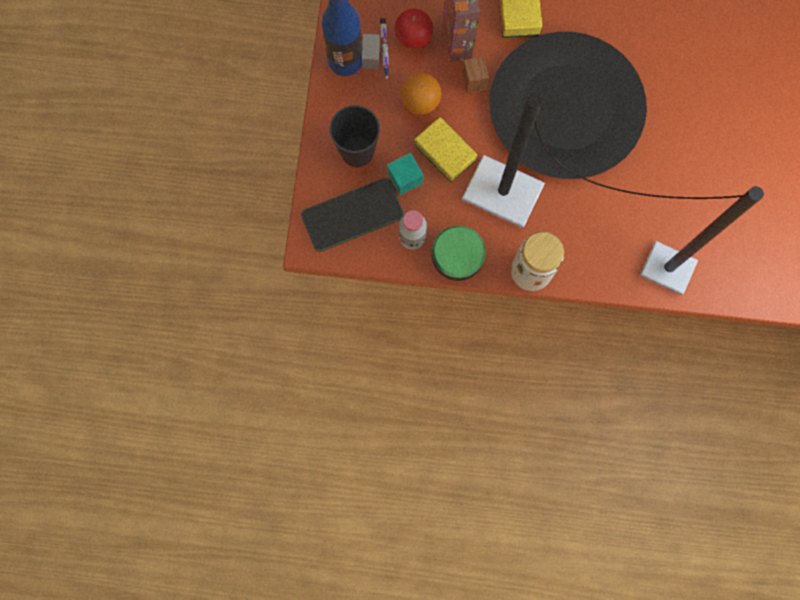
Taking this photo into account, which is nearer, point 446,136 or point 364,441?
point 446,136

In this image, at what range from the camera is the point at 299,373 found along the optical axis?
7.099 feet

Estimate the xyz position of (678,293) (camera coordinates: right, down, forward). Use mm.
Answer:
(447, -10, 1551)

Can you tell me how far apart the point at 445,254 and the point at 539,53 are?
1.285 feet

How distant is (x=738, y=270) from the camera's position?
1.566m

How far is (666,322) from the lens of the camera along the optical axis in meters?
2.190

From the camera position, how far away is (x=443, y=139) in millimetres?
1581

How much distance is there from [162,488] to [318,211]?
864 millimetres

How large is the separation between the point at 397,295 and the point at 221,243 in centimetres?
42.3

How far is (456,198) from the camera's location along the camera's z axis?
158.9cm

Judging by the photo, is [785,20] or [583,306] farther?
[583,306]

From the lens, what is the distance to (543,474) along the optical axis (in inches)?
83.47

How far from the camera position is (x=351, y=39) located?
151.1 cm

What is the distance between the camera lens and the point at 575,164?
1589 millimetres

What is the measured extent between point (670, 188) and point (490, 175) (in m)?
0.299

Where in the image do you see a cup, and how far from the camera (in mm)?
[355,134], 1598 mm

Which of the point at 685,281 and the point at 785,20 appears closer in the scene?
the point at 685,281

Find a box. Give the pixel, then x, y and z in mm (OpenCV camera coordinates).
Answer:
[460, 27], at (95, -428, 1520)

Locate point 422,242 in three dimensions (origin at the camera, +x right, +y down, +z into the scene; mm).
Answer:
(36, -93, 1556)
